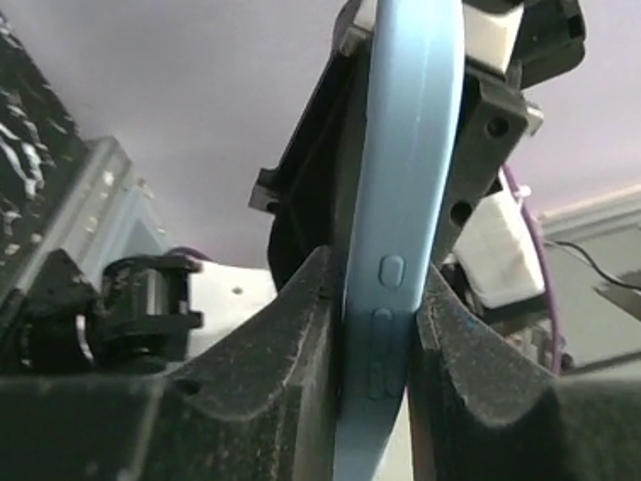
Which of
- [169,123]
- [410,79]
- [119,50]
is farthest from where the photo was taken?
[169,123]

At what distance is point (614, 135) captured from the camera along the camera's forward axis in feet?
2.507

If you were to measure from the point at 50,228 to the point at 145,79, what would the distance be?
0.635 ft

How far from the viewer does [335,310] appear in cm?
10.9

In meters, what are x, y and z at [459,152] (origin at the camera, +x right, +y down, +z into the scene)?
(0.048, -0.030, 0.225)

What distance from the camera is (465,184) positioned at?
0.230 meters

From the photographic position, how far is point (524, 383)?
75 mm

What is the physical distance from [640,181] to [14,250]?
2.320 feet

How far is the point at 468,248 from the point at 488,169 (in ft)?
0.816

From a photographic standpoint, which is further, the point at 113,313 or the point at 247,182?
the point at 247,182

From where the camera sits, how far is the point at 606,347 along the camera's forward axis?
9.607ft

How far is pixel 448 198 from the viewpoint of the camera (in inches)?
9.10

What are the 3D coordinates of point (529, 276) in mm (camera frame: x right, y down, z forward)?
(159, 27, 498)

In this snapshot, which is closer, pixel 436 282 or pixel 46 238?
pixel 436 282

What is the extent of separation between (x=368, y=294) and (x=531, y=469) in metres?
0.072

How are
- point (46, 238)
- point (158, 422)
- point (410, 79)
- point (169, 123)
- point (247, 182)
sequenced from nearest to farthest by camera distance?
point (158, 422) < point (410, 79) < point (46, 238) < point (169, 123) < point (247, 182)

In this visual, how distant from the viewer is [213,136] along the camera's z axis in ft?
2.569

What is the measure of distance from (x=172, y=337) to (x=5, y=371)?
0.463 feet

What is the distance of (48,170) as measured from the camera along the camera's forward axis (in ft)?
2.193

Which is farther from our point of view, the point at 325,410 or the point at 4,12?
the point at 4,12

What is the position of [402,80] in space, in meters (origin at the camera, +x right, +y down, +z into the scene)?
(0.012, -0.023, 0.094)

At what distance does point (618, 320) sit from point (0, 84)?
293.8 cm

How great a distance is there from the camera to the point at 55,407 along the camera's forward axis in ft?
0.117
